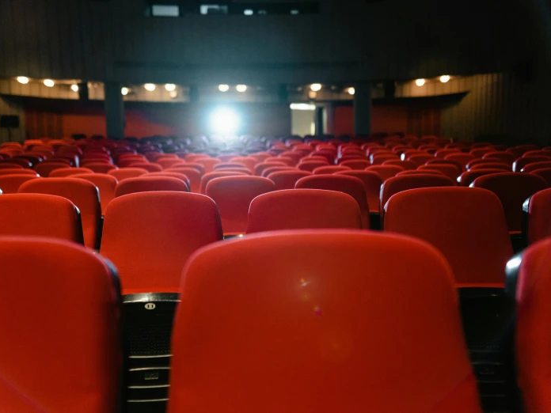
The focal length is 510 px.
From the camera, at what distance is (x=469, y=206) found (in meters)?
2.58

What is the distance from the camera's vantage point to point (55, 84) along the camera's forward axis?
21711 mm

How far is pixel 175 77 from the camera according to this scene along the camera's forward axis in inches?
806

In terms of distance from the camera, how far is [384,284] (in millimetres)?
1079

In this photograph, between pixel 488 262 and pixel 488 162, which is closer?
pixel 488 262

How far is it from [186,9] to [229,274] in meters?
23.0

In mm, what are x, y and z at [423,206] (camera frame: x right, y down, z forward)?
(748, 2, 2595)

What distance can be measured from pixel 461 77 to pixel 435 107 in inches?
133

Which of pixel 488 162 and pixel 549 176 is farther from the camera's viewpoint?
pixel 488 162

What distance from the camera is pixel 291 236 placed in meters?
1.09

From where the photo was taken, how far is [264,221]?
2.46 metres

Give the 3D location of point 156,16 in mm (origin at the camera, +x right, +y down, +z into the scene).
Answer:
(-4683, -7483, 19928)

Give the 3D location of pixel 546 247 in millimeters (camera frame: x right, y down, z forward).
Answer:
(635, 95, 1205)

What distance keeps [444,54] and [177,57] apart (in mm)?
10226

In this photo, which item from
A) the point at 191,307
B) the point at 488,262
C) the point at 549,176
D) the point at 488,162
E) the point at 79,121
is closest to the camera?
the point at 191,307

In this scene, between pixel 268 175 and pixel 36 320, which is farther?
pixel 268 175

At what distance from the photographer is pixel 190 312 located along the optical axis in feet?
3.50

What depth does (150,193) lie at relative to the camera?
2.68 m

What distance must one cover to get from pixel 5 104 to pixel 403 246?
21468mm

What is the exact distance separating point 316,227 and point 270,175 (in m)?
2.29

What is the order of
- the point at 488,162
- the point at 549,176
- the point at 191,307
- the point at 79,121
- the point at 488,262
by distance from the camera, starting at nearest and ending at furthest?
the point at 191,307 → the point at 488,262 → the point at 549,176 → the point at 488,162 → the point at 79,121

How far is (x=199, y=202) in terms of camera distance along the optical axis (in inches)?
104

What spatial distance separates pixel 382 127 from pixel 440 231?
2337 cm
